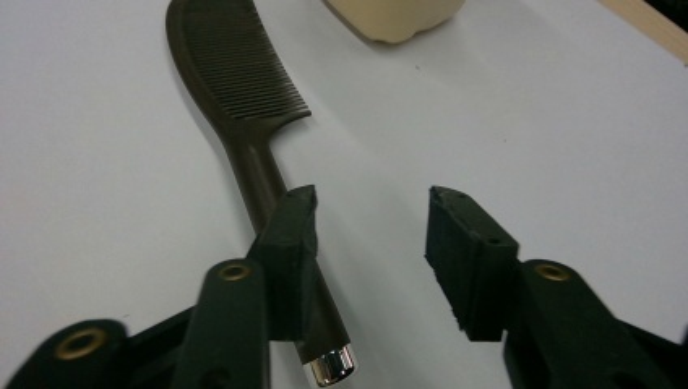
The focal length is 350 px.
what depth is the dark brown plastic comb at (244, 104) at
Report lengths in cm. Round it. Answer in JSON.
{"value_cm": 17}

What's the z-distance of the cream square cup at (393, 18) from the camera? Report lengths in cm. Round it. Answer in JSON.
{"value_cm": 19}

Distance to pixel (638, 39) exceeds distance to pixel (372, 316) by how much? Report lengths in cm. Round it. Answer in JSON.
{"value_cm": 11}

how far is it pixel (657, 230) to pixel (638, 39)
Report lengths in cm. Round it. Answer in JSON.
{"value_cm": 15}

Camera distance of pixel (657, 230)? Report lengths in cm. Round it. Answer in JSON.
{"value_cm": 19}

